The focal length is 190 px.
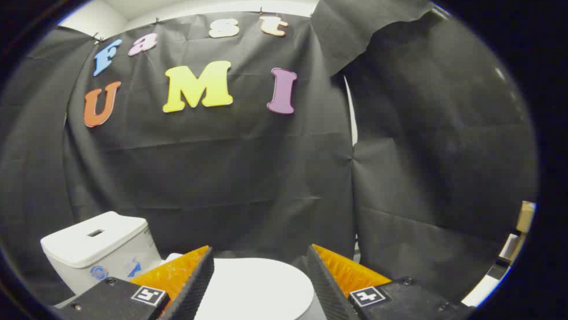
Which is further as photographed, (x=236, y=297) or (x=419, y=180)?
(x=419, y=180)

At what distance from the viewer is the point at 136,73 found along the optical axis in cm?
76.5

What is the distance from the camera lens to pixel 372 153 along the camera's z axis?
838 mm

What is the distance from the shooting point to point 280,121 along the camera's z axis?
3.431 feet

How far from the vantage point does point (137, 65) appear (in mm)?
760

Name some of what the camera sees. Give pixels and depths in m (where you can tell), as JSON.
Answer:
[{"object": "black booth wall", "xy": [236, 179], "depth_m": 1.017}, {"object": "cistern", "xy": [97, 246]}, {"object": "toilet lid", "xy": [250, 292], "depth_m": 0.400}]

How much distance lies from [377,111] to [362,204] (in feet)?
1.739

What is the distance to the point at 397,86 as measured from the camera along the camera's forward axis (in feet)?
1.825

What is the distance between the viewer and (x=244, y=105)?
38.50 inches

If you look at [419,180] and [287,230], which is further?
[287,230]

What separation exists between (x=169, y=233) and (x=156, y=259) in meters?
0.576

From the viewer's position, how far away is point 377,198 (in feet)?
2.593

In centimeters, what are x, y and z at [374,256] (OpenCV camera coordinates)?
(46.5, 52.2, 72.5)

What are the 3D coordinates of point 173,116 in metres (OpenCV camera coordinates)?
(-0.593, -0.290, 0.878)

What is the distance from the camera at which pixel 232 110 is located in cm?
96.5

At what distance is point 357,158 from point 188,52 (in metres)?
1.227

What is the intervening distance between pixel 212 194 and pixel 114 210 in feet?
2.415
